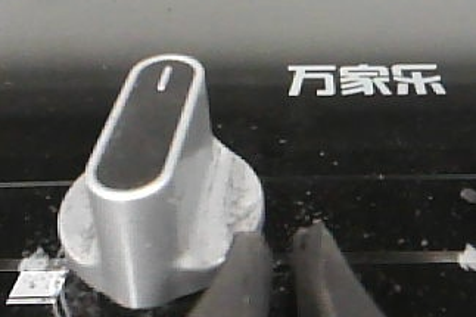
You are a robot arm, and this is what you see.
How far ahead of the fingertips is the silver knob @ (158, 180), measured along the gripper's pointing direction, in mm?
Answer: 16 mm
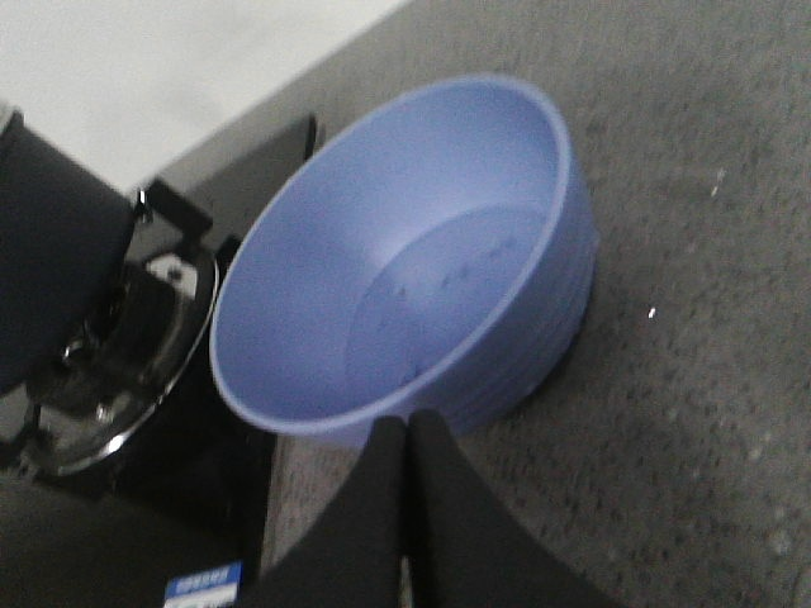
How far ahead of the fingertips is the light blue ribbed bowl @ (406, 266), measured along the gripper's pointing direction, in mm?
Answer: 161 mm
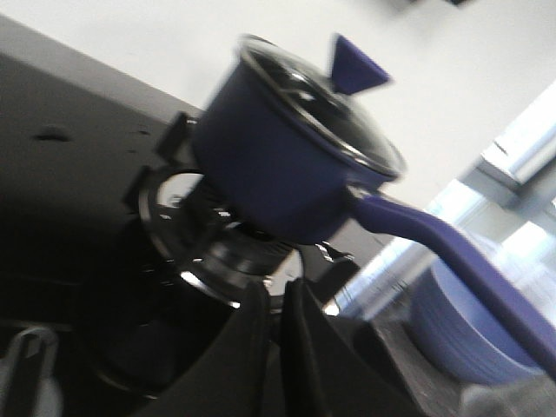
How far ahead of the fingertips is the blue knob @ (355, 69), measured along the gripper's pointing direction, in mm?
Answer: 236 mm
